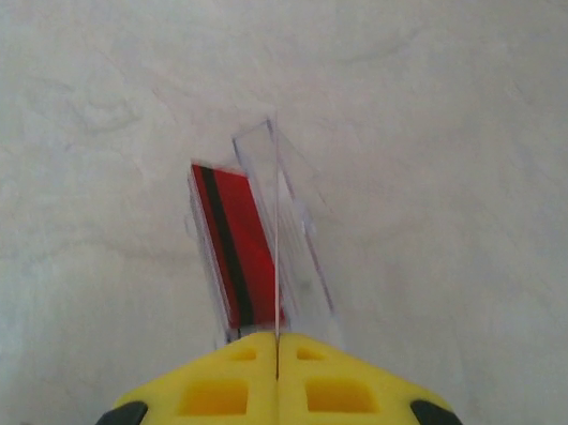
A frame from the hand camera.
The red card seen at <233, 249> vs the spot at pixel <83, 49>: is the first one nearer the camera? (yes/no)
yes

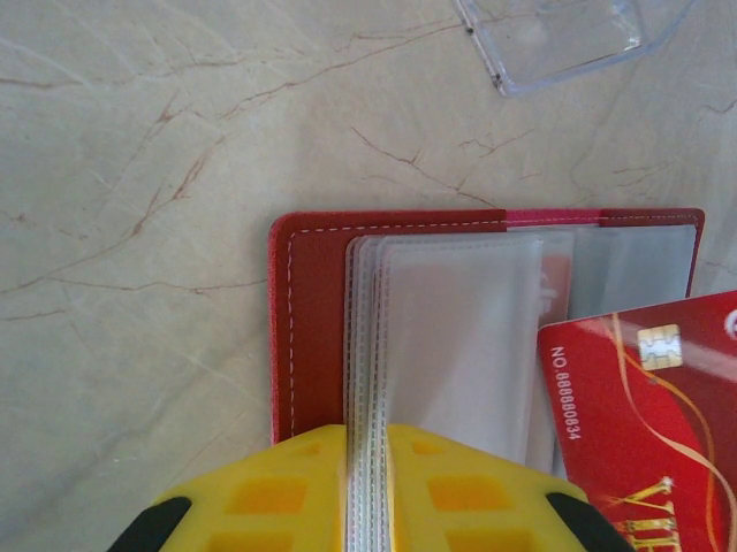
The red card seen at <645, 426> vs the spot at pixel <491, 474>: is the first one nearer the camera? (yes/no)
no

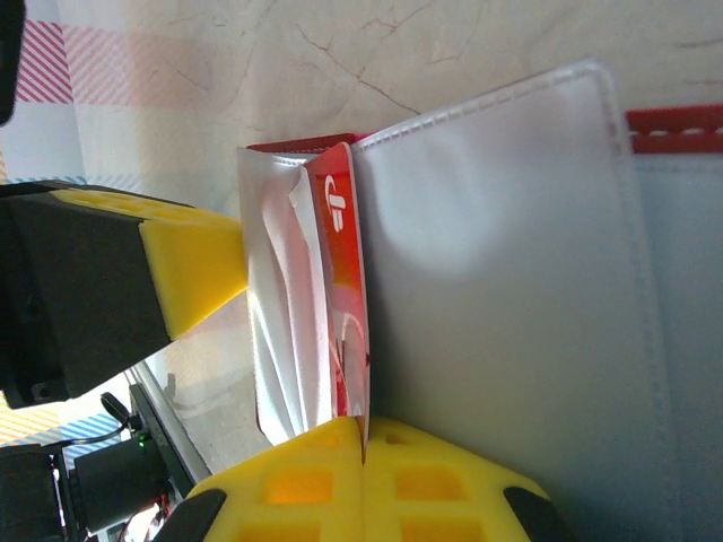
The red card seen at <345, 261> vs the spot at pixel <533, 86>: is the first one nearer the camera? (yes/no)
no

